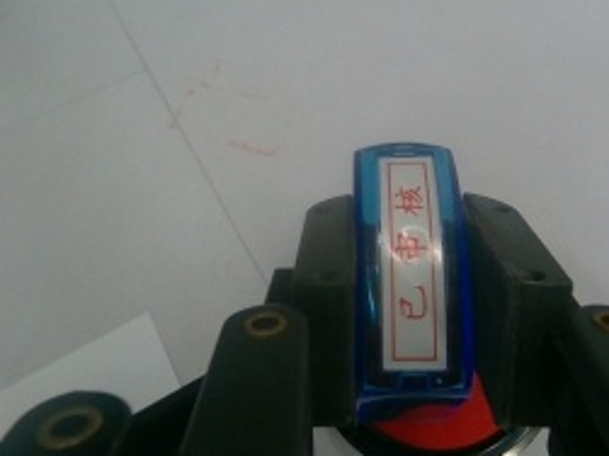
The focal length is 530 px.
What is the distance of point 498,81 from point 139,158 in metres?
0.137

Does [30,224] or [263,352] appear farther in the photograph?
[30,224]

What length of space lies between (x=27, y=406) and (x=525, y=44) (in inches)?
8.37

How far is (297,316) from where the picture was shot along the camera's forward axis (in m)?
0.075

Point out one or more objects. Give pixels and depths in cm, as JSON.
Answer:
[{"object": "red-lettered white label", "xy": [408, 272], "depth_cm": 8.7}]

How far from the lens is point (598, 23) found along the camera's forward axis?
202mm

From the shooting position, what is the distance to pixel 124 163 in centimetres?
19.5

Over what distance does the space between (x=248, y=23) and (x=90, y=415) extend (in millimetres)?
189

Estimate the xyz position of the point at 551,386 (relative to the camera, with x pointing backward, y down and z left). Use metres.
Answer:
(-0.074, 0.023, -0.036)

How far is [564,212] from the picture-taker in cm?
16.8

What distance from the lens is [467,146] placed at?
7.21 inches

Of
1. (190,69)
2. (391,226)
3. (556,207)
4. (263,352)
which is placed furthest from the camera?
(190,69)

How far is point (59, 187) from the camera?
19.3 centimetres

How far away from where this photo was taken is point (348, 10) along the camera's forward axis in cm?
21.7

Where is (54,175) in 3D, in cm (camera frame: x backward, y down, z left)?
(-19.6, -1.9, 8.8)

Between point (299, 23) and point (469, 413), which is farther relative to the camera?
point (299, 23)

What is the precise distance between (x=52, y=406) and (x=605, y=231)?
0.162 metres

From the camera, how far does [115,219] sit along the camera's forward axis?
185 millimetres
